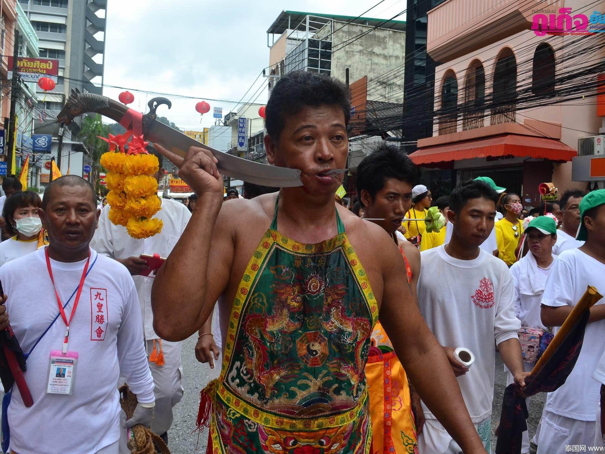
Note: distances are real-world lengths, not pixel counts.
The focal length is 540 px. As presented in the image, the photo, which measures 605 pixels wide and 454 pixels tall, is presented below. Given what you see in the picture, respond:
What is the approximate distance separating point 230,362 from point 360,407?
0.49 meters

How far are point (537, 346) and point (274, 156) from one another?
3596mm

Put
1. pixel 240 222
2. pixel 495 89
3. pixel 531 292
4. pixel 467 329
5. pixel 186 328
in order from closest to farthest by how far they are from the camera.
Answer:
1. pixel 186 328
2. pixel 240 222
3. pixel 467 329
4. pixel 531 292
5. pixel 495 89

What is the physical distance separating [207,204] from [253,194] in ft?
10.3

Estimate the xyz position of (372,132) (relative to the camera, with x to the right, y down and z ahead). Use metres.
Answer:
(3.02, -4.05, 23.15)

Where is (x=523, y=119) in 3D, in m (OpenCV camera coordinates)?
(7.15, -3.46, 17.44)

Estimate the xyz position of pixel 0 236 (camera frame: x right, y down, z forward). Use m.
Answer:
(-7.04, 0.22, 12.64)

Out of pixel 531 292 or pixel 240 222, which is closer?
pixel 240 222

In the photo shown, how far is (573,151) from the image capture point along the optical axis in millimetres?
15920

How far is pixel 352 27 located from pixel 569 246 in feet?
126

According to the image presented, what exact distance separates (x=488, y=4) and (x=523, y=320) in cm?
1547

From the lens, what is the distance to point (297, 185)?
1.71 meters

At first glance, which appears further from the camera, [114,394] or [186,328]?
[114,394]

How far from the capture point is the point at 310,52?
3928 centimetres

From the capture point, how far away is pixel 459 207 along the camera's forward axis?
3.62m

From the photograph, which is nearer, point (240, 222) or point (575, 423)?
point (240, 222)

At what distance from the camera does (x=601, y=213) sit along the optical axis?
3658mm

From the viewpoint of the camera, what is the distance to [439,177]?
21467 millimetres

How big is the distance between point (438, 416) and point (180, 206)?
10.6ft

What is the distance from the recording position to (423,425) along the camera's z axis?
3.30 meters

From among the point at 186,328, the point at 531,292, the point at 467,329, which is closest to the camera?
the point at 186,328

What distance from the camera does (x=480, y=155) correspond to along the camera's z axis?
1656 cm

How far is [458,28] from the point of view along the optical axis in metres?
19.2
